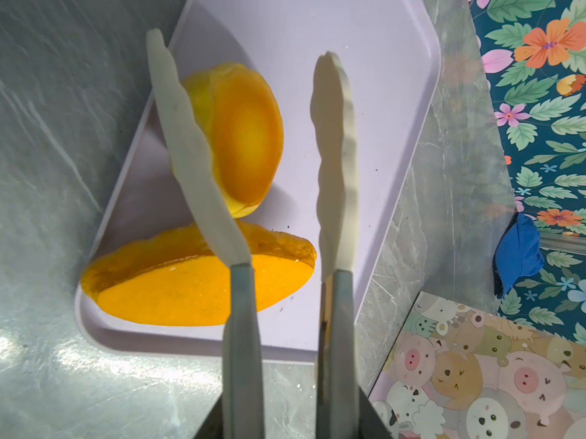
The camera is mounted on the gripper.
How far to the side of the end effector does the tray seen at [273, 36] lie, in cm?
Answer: 1.2 centimeters to the left.
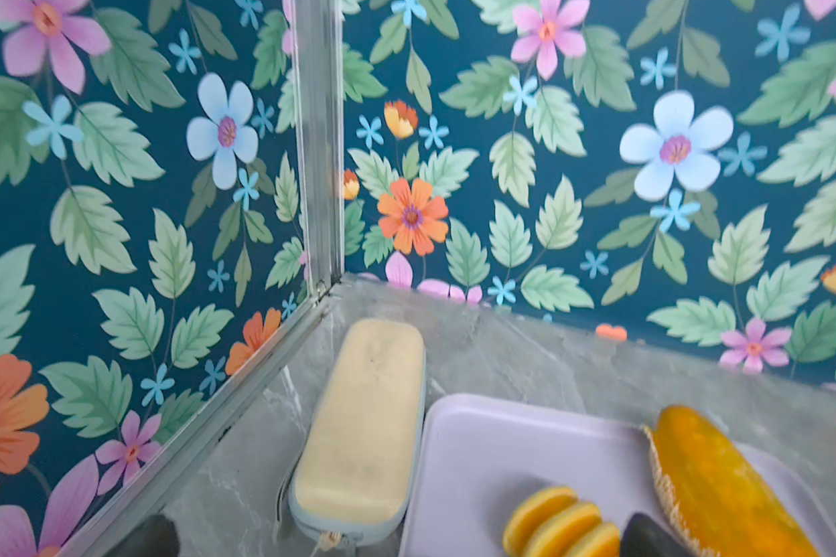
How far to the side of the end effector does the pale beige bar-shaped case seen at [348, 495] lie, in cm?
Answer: 2.8 centimeters to the left.
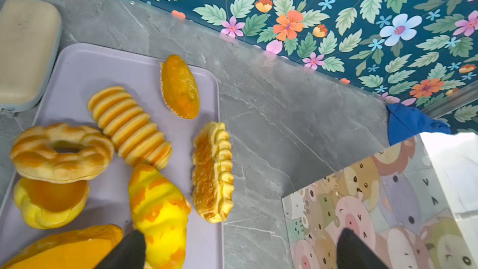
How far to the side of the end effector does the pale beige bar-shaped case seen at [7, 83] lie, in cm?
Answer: 30.2 centimeters to the left.
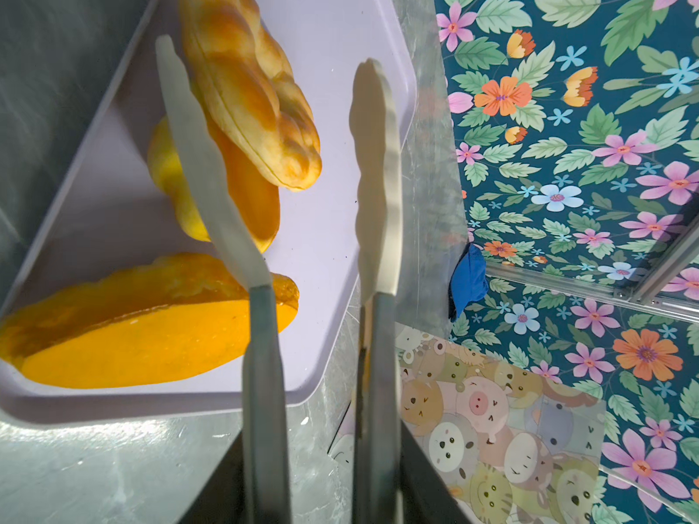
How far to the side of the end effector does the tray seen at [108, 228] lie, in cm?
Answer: 10.9 centimeters to the left.
